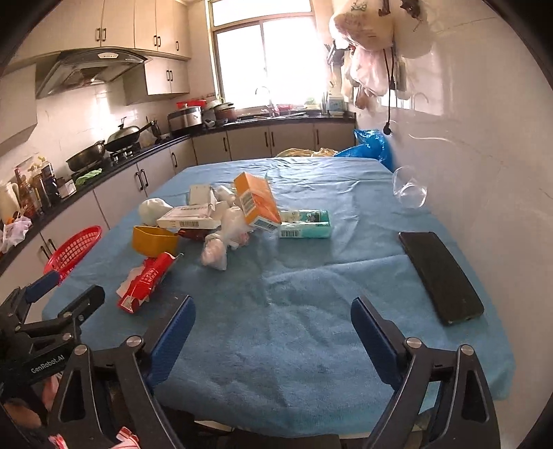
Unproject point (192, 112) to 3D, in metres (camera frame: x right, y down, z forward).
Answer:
(-0.732, -1.150, 1.593)

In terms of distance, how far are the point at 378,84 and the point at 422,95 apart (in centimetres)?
29.4

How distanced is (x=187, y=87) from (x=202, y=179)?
2.111 metres

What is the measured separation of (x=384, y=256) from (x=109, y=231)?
1.791 feet

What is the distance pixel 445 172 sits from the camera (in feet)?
1.302

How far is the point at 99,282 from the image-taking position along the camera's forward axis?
25.1 cm

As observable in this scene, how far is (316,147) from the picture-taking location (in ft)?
5.186

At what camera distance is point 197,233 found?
0.310 metres

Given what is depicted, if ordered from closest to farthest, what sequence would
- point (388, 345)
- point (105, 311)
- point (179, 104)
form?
point (388, 345)
point (105, 311)
point (179, 104)

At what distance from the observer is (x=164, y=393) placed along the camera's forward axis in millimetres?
130

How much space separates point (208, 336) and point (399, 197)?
1.310 feet

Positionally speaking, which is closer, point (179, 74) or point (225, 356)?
point (225, 356)

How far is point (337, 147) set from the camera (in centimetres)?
154.7

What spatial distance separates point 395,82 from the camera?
1.762 ft

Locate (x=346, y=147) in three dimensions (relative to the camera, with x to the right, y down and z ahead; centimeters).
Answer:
(59.9, -73.9, 153.3)

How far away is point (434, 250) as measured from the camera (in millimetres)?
235

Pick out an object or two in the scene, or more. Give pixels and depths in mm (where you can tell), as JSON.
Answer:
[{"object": "clear plastic cup", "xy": [410, 188]}, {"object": "black phone", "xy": [441, 274], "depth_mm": 199}, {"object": "red wrapper", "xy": [147, 279], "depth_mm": 197}]

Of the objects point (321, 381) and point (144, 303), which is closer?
point (321, 381)
